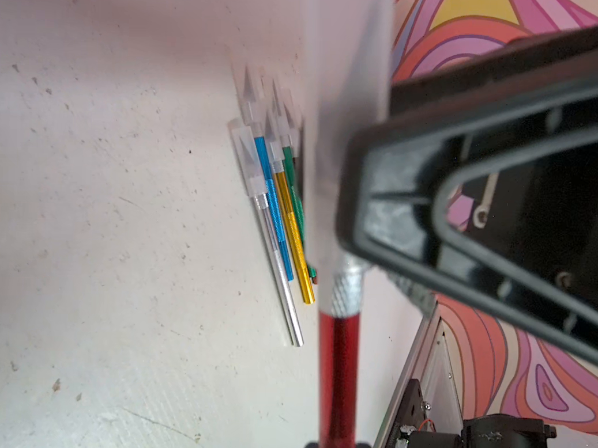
(1) Which is at a greater distance from the camera, pixel <331, 303> or pixel <247, 401>?
Solution: It's pixel <247, 401>.
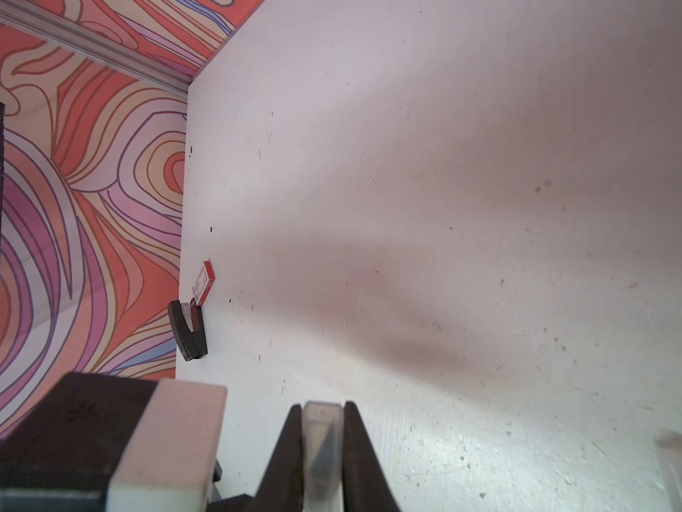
(2) Which is at a greater distance from the camera, pixel <449, 208> or pixel <661, 487>?
Solution: It's pixel <449, 208>.
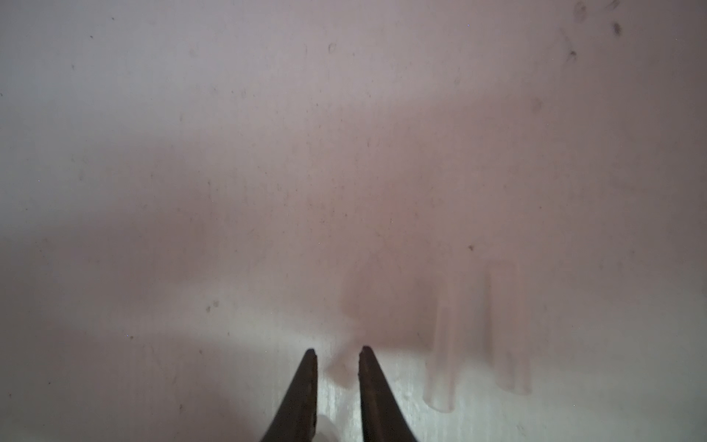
(3) Which is at a greater distance from the camera, pixel <610, 229> or pixel <144, 16>?
Solution: It's pixel <144, 16>.
